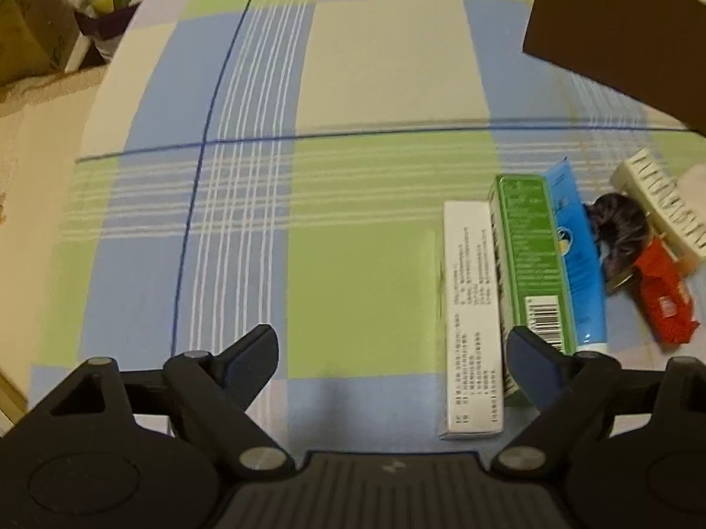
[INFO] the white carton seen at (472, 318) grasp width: 27 millimeters
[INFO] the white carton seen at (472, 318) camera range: 210 millimeters
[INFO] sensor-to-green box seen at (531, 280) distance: 202 millimeters
